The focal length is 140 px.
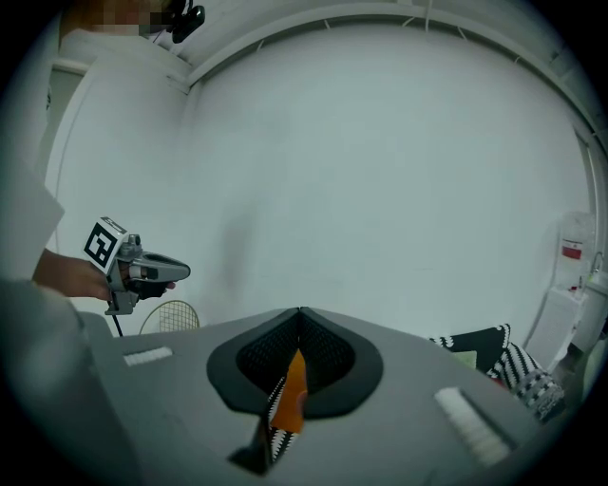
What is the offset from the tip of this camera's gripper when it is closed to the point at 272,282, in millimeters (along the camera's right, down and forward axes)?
(-196, 217, 790)

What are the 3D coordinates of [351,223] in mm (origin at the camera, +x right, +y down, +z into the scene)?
(242, -88, 710)

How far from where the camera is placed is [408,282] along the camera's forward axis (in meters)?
0.629

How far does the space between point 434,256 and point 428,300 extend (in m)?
0.240

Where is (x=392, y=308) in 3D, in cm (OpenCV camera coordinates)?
(48.5, 36.7, 66.7)

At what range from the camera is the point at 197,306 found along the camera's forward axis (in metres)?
1.098

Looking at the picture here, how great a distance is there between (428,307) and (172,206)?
7.105 ft

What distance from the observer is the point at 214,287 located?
3.397ft

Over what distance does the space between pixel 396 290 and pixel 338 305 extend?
1.076 ft

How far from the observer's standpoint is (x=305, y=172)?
76.1 centimetres

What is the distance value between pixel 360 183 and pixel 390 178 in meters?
0.155

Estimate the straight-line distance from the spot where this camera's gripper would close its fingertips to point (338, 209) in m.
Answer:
0.681

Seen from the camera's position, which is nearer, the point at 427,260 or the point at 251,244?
the point at 427,260

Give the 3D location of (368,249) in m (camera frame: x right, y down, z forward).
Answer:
(0.328, 0.043, 0.692)

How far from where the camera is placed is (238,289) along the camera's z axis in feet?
3.192

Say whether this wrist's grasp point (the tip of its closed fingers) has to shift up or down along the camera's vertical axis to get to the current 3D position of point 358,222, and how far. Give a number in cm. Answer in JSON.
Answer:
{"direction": "up", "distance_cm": 14.5}

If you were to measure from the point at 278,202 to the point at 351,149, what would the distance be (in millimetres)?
501

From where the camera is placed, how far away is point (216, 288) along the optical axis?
3.381 ft

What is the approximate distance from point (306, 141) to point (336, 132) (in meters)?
0.181

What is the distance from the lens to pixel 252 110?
0.812 m

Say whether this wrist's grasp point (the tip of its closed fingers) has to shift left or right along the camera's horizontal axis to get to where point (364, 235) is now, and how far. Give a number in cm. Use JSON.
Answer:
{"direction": "right", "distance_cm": 31.4}

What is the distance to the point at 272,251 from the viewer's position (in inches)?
34.45

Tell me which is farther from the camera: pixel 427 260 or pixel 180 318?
pixel 180 318

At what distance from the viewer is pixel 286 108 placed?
747mm
